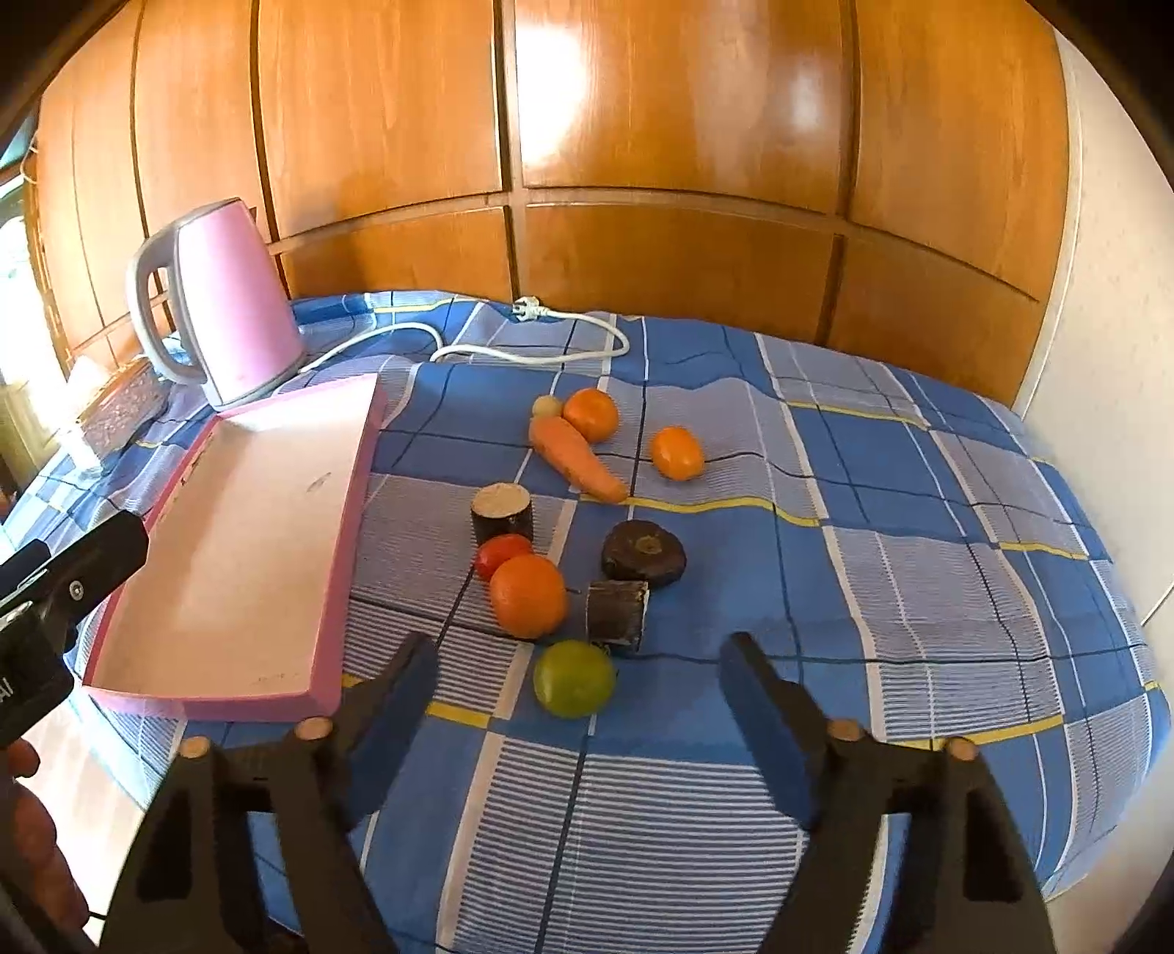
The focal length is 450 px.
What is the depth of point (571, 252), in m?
0.471
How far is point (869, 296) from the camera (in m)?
0.424
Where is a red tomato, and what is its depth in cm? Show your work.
Position in the image: (503, 548)
Edges: (475, 570), (524, 536)
Size in pixels = sqrt((524 - 475)^2 + (570 - 536)^2) = 60 px
Physical size ≈ 3.1 cm
Distance from the camera = focal length * physical size / size in pixels = 450 * 3.1 / 60 = 23.2 cm
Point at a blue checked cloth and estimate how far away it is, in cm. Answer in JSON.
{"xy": [874, 518], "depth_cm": 26.4}
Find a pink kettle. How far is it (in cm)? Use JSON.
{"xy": [226, 296], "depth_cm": 32.9}
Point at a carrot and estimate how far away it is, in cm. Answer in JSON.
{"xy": [564, 448], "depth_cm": 29.3}
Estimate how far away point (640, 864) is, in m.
0.129
